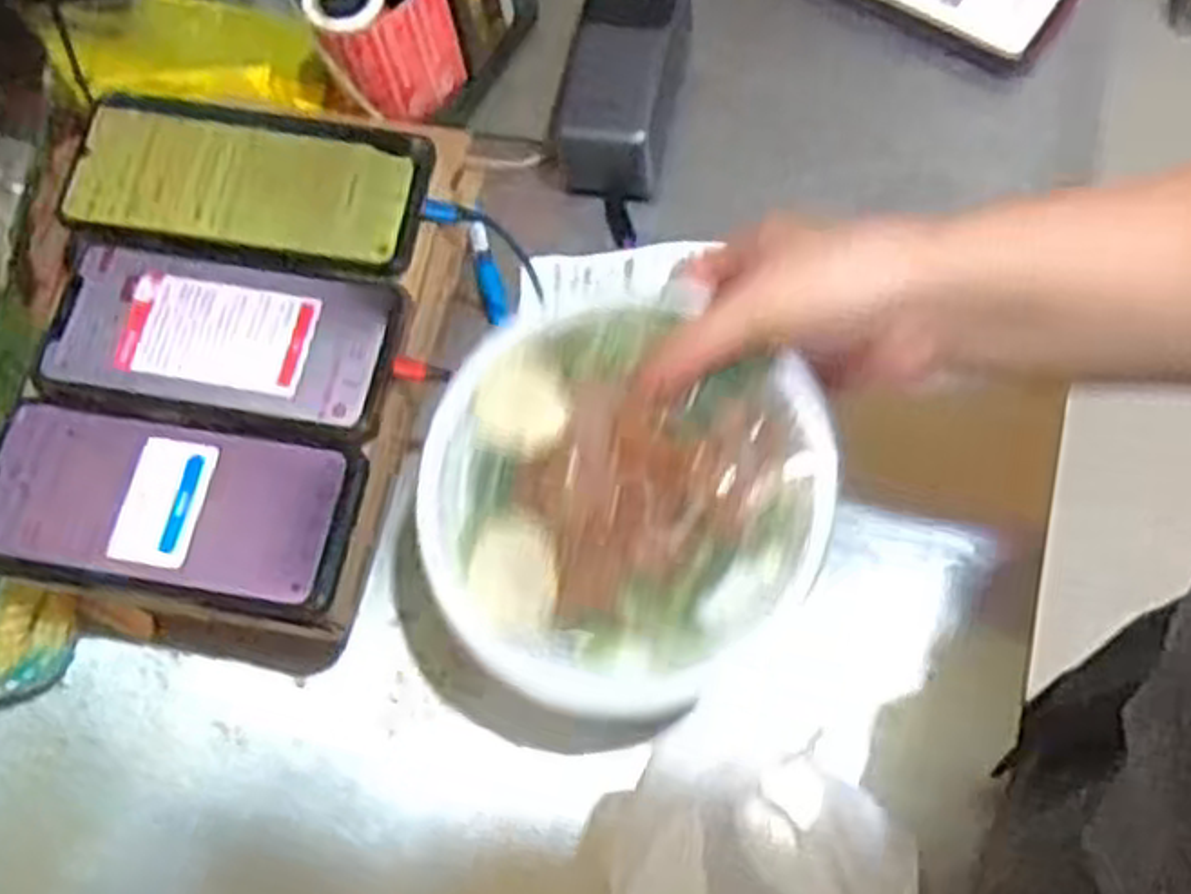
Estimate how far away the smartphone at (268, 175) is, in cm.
57.2
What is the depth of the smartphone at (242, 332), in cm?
54.5
